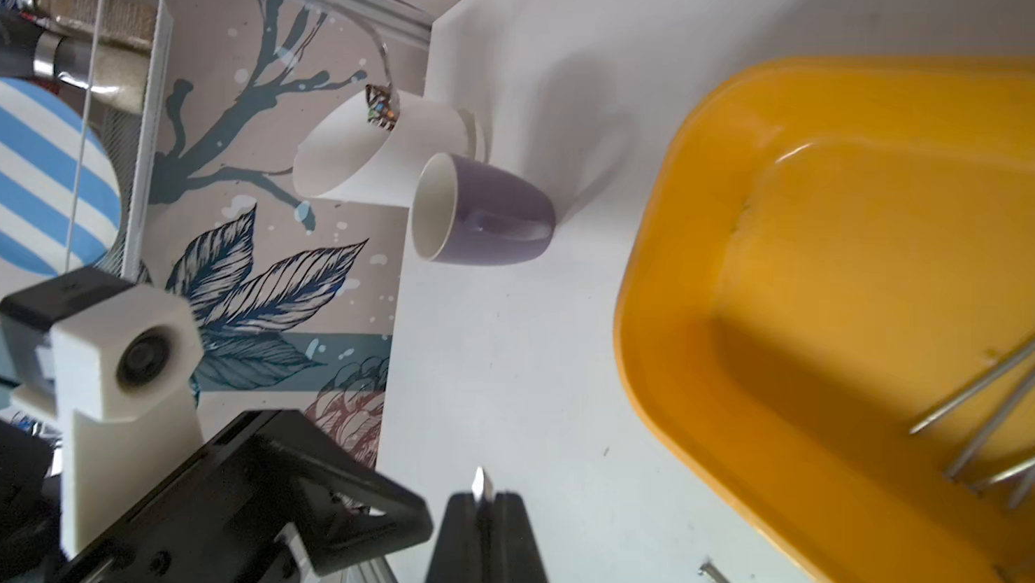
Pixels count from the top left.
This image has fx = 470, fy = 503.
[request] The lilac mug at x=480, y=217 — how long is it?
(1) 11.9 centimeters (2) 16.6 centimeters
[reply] (1) 11.9 centimeters
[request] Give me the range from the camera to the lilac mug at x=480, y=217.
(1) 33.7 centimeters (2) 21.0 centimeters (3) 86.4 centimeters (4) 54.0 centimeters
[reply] (1) 33.7 centimeters
